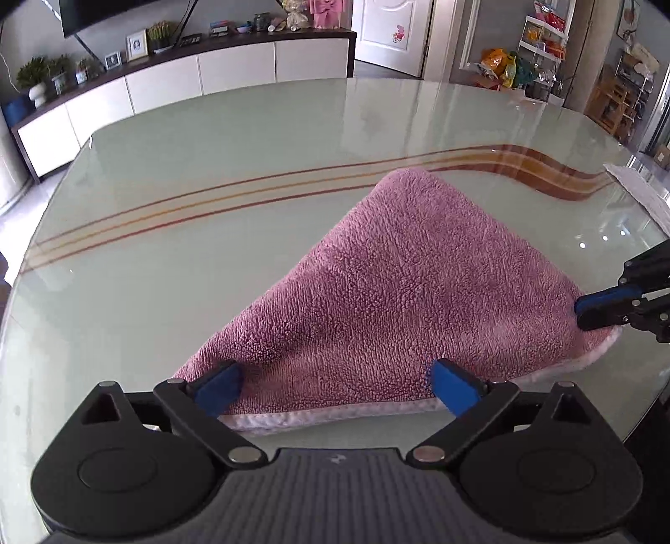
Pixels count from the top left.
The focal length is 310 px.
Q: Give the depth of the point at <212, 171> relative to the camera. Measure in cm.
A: 29.0
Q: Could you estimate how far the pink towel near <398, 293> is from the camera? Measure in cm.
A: 14.9
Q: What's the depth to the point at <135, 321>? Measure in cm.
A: 18.7
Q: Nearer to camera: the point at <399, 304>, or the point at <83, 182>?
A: point at <399, 304>
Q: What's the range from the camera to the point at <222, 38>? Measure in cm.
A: 111.2
